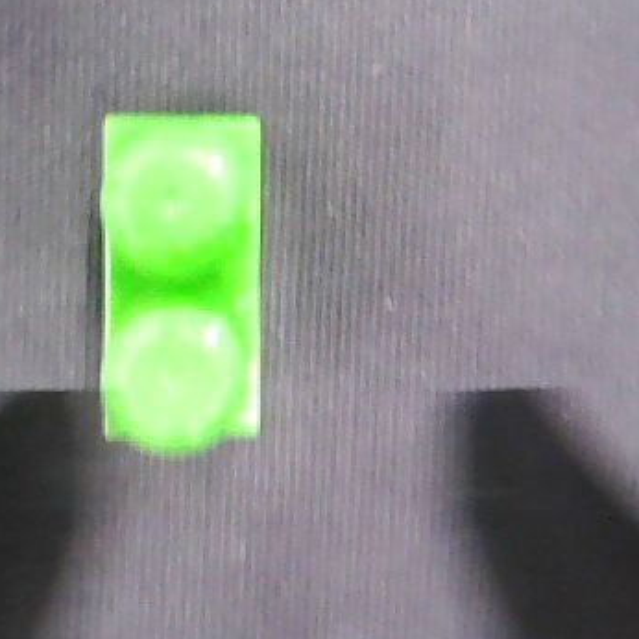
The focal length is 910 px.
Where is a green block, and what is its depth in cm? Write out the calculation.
Pixel: (181, 283)
Endpoints: (180, 113), (180, 453)
Span in pixels = 453 - 113 = 340 px
Physical span ≈ 6.4 cm
Depth = focal length × physical span / span in pixels = 910 × 6.4 / 340 = 17.1 cm
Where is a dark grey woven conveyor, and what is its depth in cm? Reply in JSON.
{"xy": [619, 61], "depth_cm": 20.8}
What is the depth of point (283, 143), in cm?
21.3
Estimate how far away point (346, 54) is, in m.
0.21
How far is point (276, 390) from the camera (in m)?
0.22
